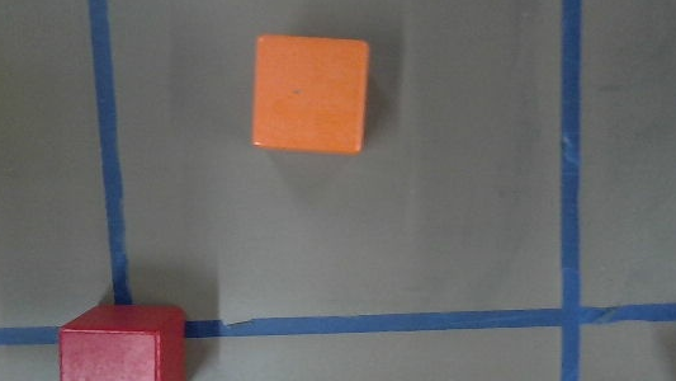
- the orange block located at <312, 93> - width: 0.050 m
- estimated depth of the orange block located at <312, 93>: 0.259 m
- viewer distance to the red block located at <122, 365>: 0.281 m
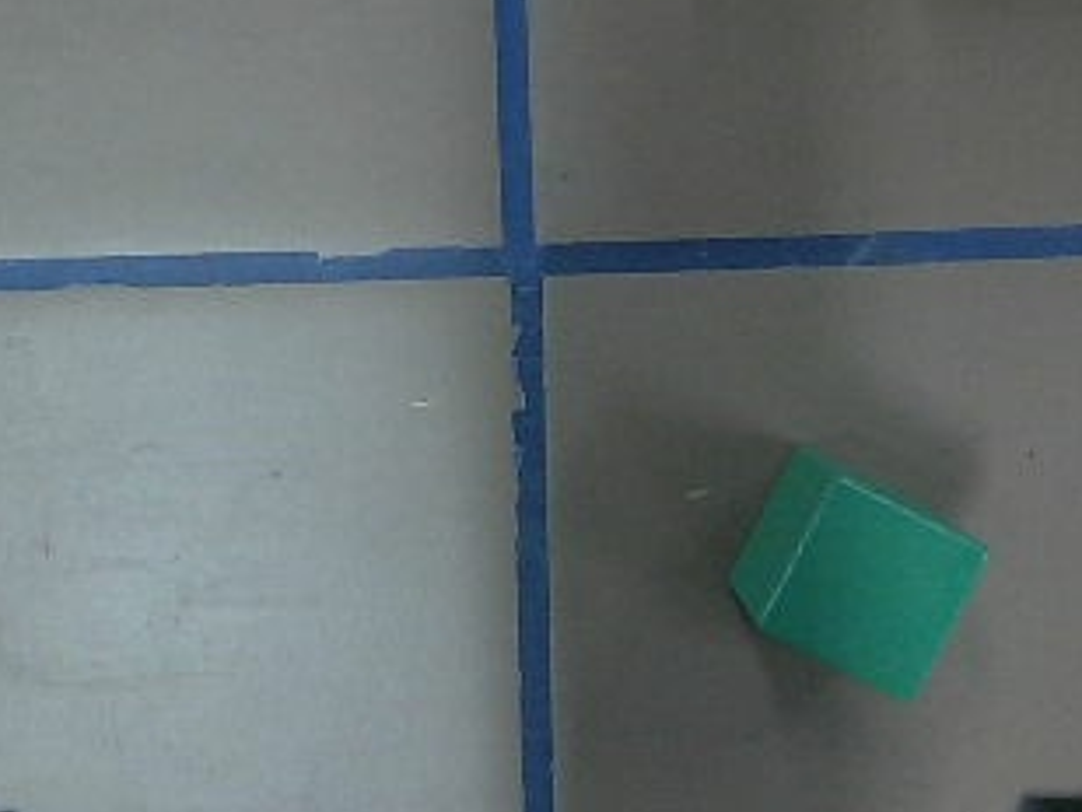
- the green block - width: 0.062 m
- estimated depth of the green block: 0.452 m
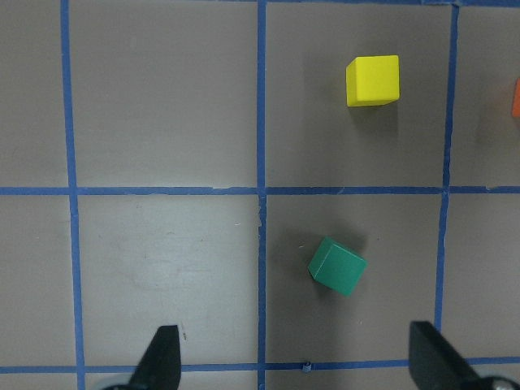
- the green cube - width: 0.063 m
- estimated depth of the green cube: 0.449 m
